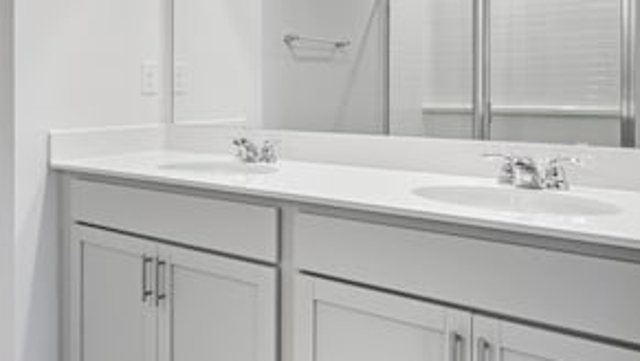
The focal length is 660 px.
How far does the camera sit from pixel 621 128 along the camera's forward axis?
1.76 metres

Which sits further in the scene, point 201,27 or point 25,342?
point 201,27

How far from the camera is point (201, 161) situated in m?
2.19

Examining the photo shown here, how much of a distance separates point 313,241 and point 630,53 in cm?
88

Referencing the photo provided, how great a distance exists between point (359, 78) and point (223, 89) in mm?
538

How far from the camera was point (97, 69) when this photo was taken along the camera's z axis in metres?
2.14

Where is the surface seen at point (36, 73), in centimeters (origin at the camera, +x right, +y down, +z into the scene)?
(-88, -33, 190)

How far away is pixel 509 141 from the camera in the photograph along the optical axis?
189 cm

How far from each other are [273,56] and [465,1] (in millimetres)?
637

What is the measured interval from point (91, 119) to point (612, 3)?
1.52 m

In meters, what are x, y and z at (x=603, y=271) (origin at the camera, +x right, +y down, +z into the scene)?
(0.45, 0.15, 1.22)

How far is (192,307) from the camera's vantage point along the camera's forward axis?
5.67 ft

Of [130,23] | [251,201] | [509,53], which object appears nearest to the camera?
[251,201]

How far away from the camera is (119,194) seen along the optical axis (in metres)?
1.84

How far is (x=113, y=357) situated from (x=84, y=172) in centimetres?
56

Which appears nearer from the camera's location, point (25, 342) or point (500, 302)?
point (500, 302)

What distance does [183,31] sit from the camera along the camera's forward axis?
2407mm

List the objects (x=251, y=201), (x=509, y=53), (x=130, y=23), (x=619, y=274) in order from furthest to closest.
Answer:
1. (x=130, y=23)
2. (x=509, y=53)
3. (x=251, y=201)
4. (x=619, y=274)

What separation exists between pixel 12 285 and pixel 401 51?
4.52 ft

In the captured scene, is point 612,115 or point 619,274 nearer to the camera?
point 619,274

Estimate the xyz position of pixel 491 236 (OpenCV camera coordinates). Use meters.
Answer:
(0.30, 0.10, 1.32)

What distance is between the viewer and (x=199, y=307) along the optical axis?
1.71 meters

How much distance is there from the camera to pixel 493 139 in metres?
1.91
